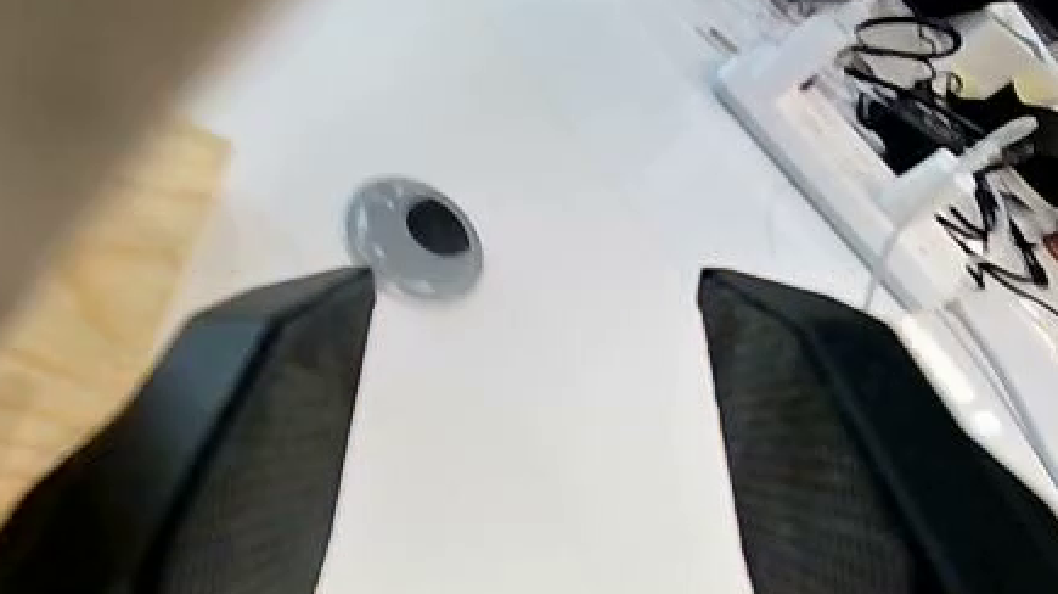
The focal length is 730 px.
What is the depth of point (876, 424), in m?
0.063
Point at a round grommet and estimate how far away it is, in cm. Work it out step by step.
Position in the image: (419, 244)
Opposite edges: (348, 216), (480, 260)
Size in the image = √((480 - 348)² + (260 - 216)²) = 139 px
True size ≈ 5.3 cm
Depth = focal length · true size / size in the image = 730 · 5.3 / 139 = 27.8 cm
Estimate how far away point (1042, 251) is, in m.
0.746
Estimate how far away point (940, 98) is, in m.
0.834
